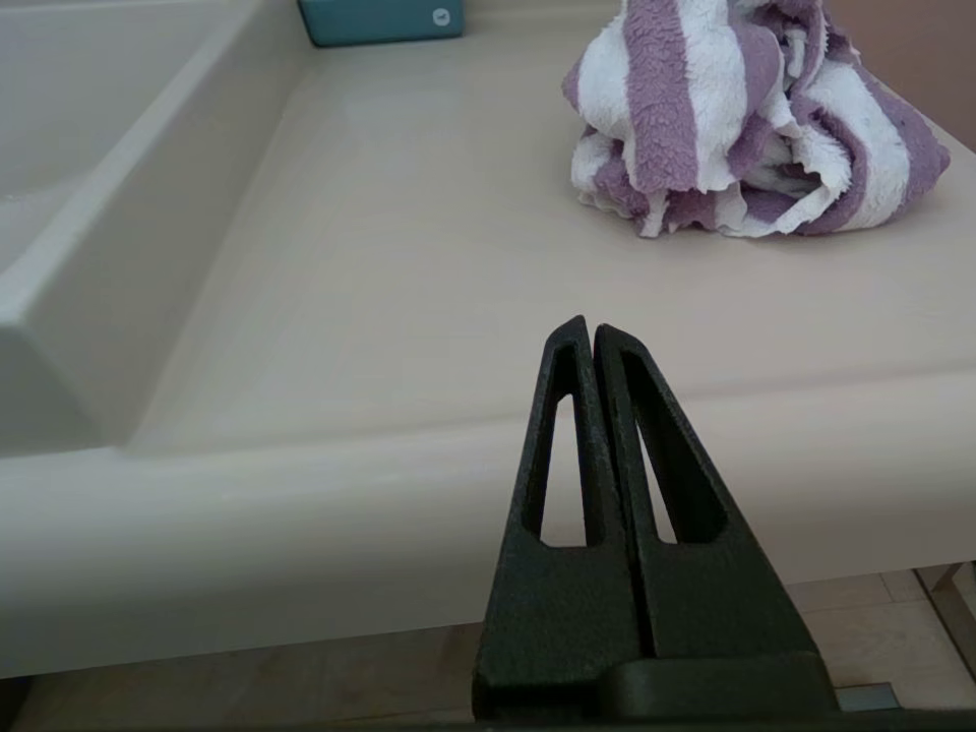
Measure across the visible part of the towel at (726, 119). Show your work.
True span ≈ 13.8 cm
Edge pixels: (581, 119), (922, 119)
Apparent span = 922 - 581 = 341 px
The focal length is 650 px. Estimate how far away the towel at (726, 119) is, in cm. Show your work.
Distance = focal length * true span / apparent span = 650 * 13.8 / 341 = 26.3 cm
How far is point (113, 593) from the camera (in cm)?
18.6
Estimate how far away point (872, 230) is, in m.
0.268
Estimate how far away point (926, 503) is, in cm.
20.1
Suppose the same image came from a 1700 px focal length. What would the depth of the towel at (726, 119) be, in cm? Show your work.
Distance = focal length * true span / apparent span = 1700 * 13.8 / 341 = 68.8 cm
